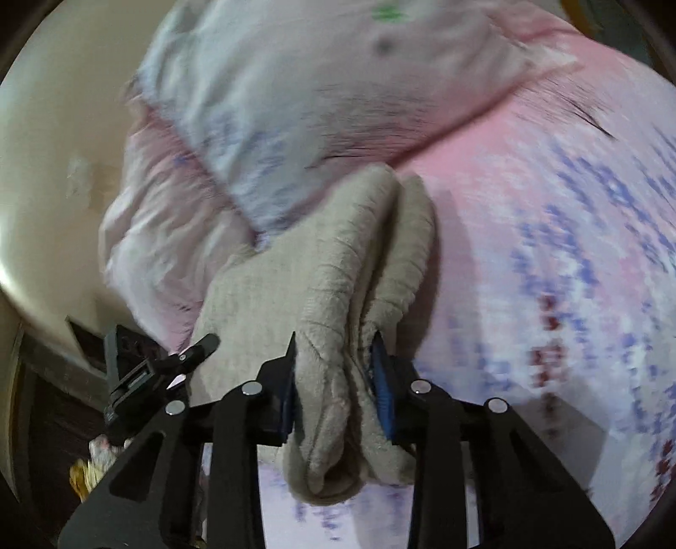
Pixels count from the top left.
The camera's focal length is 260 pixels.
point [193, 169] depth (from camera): 12.5 in.
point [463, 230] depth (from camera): 6.1 in.
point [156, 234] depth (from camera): 13.2 in.
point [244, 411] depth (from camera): 2.5 in.
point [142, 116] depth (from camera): 10.4 in.
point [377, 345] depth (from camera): 4.1 in.
